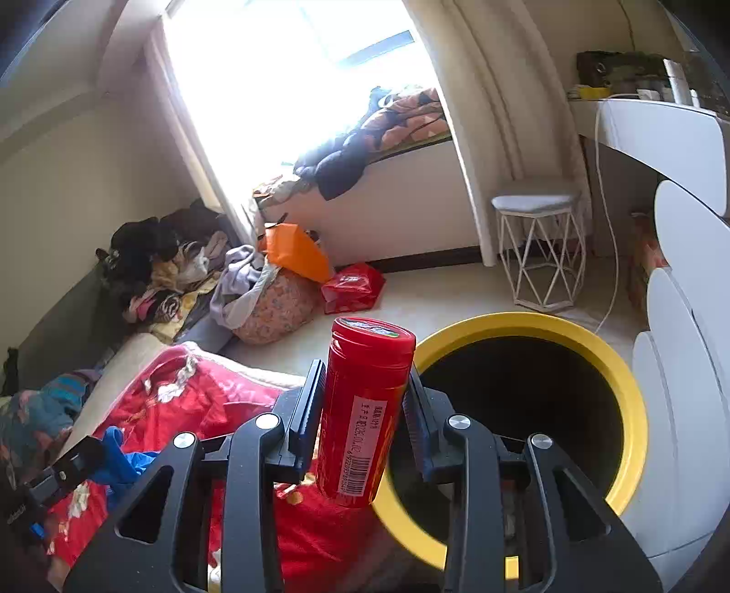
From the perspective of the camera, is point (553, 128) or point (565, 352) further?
point (553, 128)

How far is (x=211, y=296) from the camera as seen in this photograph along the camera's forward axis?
1615mm

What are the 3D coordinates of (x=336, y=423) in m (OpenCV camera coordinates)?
(-0.010, 0.048, 0.100)

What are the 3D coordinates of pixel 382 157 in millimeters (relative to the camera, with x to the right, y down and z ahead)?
(93, -690, 1234)

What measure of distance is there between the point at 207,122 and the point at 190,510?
210.1 centimetres

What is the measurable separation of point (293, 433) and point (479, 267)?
1.42 metres

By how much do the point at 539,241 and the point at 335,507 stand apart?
1.30 meters

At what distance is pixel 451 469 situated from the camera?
65mm

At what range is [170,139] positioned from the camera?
157.8cm

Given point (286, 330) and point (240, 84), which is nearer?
point (286, 330)

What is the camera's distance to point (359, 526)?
0.690ft

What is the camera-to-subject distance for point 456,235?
1.35 metres

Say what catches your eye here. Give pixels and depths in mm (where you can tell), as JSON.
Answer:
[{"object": "red bedspread", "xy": [192, 397], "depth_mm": 446}, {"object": "red canister", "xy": [363, 411], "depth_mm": 97}, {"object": "yellow-rimmed bin", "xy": [607, 365]}]

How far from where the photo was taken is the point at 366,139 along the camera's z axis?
1199mm

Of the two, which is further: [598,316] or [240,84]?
[240,84]

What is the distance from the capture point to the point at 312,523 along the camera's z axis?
0.20 meters

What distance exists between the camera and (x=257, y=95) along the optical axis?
1839 millimetres

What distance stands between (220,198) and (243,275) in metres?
0.64
